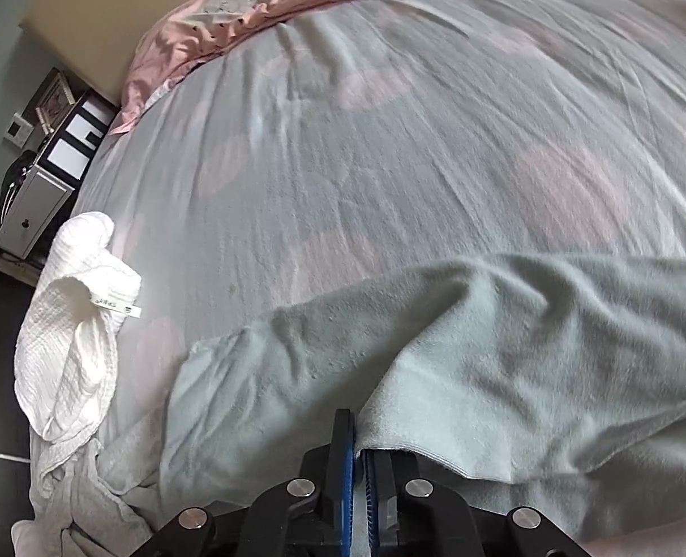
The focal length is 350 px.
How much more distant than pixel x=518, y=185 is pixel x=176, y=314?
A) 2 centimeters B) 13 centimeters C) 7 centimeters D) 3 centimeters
C
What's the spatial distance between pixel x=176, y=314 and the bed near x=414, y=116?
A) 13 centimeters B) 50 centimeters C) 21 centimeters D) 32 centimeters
C
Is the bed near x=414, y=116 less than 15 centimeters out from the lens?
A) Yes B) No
B
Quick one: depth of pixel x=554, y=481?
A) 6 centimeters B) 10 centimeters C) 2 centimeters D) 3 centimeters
B
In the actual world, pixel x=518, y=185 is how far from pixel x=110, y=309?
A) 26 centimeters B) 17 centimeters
A
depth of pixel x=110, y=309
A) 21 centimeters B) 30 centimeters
A
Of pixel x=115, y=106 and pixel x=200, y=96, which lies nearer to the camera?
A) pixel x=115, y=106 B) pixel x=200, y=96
B
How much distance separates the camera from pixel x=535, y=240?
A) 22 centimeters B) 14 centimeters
B
